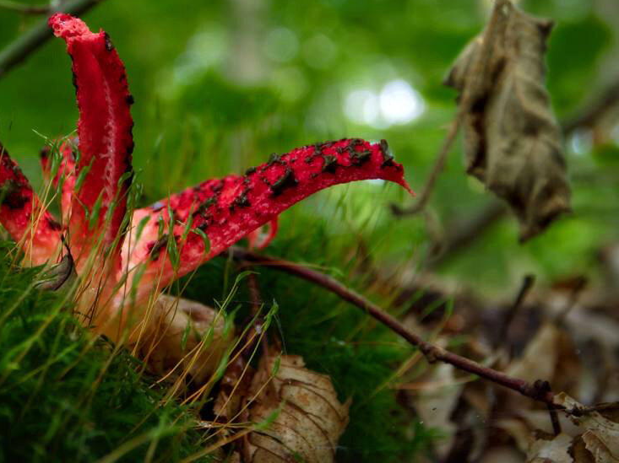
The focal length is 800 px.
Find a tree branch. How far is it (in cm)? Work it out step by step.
Pixel: (400, 328)
Endpoints: (233, 247), (555, 406)
Span in the image = sqrt((555 - 233)**2 + (406 - 247)**2) = 359 px
True span ~ 8.2 cm
Distance from the camera = focal length * true span / span in the image = 800 * 8.2 / 359 = 18.3 cm
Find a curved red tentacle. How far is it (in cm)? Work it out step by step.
Pixel: (246, 205)
Endpoints: (122, 273), (385, 144)
Span in the image = sqrt((385 - 122)**2 + (273 - 144)**2) = 293 px
True span ~ 6.0 cm
Distance from the camera = focal length * true span / span in the image = 800 * 6.0 / 293 = 16.4 cm
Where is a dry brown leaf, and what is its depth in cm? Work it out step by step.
Pixel: (513, 119)
Endpoints: (494, 13), (533, 235)
Span in the image = sqrt((533 - 494)**2 + (235 - 13)**2) = 225 px
True span ~ 6.2 cm
Distance from the camera = focal length * true span / span in the image = 800 * 6.2 / 225 = 22.0 cm
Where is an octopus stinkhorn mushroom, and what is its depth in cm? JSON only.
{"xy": [105, 178], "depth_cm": 16.8}
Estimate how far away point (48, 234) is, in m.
0.171
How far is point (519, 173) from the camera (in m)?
0.216
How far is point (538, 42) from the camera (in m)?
0.223
